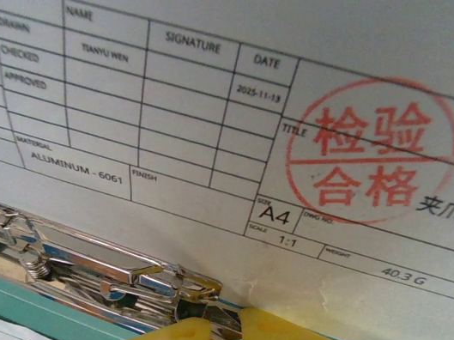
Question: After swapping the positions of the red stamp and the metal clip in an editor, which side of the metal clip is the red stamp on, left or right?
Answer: Left

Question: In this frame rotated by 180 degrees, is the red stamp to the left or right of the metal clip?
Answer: Left

